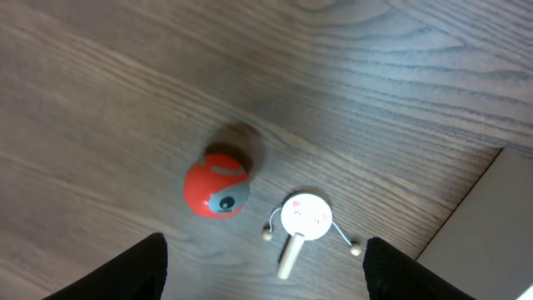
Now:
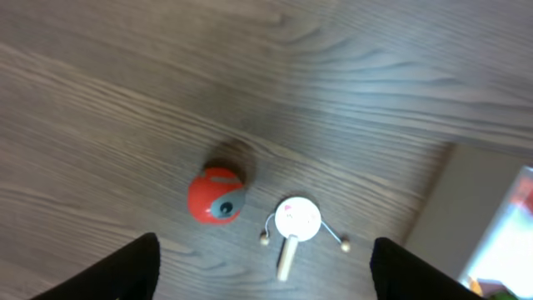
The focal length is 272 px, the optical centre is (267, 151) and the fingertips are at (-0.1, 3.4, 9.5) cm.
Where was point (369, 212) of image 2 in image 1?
[387, 217]
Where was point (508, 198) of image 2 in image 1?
out of view
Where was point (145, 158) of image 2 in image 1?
[140, 135]
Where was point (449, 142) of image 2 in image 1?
[496, 148]
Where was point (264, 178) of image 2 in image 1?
[272, 169]
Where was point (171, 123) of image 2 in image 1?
[170, 98]
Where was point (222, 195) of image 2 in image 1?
[224, 188]
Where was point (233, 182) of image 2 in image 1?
[237, 174]
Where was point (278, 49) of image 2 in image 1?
[303, 18]
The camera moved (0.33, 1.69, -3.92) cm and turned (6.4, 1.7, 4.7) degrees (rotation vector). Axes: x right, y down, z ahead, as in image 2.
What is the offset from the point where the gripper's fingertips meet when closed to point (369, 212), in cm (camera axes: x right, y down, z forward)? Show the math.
Same point in image 1: (387, 217)
Lens distortion: small
Corrected for the turn = (387, 217) rotated by (-6.4, -1.7, -4.7) degrees = (387, 239)
Parallax in y = 239 − 212 = 27 px
Pixels from centre = 239 − 151 = 88 px
Depth = (focal length × move down − pixels from centre × move ahead) / parallax = (272 × 1.69 − 88 × (-3.92)) / 27 = (459.68 − (-344.96)) / 27 = 804.64 / 27 = 29.8 cm
Right of the camera = (x − centre x) × depth / focal length = (369 − 267) × 29.8 / 272 = 11.2 cm
Down from the camera = (y − centre y) × depth / focal length = (212 − 151) × 29.8 / 272 = 6.7 cm
From the fingertips = (right, down, depth) − fingertips = (11.2, 6.7, 29.8) − (-0.1, 3.4, 9.5) = (11.3, 3.3, 20.3) cm
Between the fingers? no
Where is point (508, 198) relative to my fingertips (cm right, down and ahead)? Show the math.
Same point in image 1: out of view, so can't triangulate
Estimated depth ≈ 19.7 cm
Right of the camera ≈ 17.7 cm
Down from the camera ≈ 3.5 cm
From the fingertips = (right, down, depth) − fingertips = (17.7, 3.5, 19.7) − (-0.1, 3.4, 9.5) = (17.8, 0.1, 10.2) cm
Between the fingers? no
